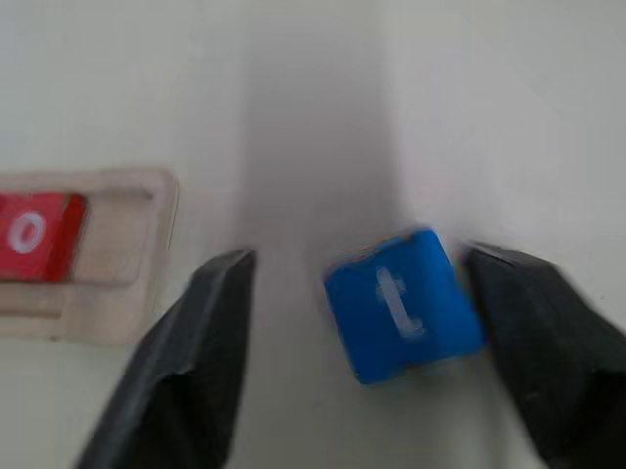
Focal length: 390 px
Range to the surface at 313,45 in inches?
approximately 5.3 in
How far away from the viewer does the surface at 247,249 sit in inches?
approximately 4.4 in
ok so the surface at 437,326 and the surface at 474,162, which one is further away from the camera in this shot
the surface at 474,162
What depth does the camera see the surface at 307,200 at in inches?
approximately 4.6 in
